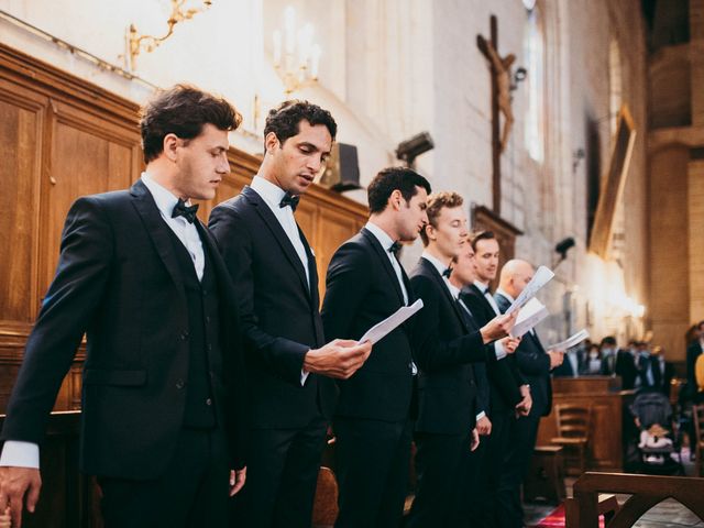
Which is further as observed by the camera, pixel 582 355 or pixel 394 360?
pixel 582 355

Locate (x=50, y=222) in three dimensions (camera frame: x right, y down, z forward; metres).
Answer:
(-1.61, -0.22, 4.98)

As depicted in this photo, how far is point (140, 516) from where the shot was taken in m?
2.10

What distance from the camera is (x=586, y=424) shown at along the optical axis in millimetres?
9406

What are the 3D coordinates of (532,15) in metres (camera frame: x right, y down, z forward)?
(3.02, -4.14, 15.62)

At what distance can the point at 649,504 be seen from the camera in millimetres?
3127

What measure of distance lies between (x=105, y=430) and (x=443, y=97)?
882cm

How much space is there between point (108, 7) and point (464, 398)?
10.8 ft

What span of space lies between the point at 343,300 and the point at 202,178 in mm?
1113

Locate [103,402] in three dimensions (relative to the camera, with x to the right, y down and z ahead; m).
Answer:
(-0.56, 0.31, 2.10)

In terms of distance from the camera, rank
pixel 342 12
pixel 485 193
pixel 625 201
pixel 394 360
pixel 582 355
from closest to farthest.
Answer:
pixel 394 360 < pixel 342 12 < pixel 485 193 < pixel 582 355 < pixel 625 201

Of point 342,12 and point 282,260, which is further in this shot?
point 342,12

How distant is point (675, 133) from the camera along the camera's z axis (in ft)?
89.9

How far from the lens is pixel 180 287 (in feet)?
7.28

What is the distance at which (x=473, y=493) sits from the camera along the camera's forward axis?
4.40 metres

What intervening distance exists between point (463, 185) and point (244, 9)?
476cm

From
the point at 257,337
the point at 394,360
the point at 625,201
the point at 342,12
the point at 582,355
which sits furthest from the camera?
the point at 625,201

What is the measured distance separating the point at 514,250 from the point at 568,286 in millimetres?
3716

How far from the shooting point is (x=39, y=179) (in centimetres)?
490

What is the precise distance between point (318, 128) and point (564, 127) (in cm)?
1451

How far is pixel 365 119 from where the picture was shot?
9242 mm

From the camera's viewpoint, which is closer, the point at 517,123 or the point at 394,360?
the point at 394,360

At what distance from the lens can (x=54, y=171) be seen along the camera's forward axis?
16.6 feet
